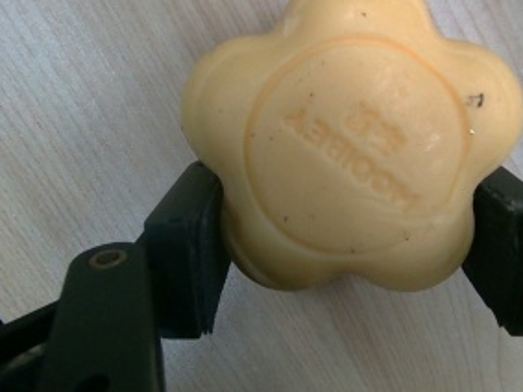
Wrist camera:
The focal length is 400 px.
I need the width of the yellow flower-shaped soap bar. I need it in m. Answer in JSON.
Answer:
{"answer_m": 0.06}
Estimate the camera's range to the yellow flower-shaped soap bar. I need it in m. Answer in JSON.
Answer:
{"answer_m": 0.07}
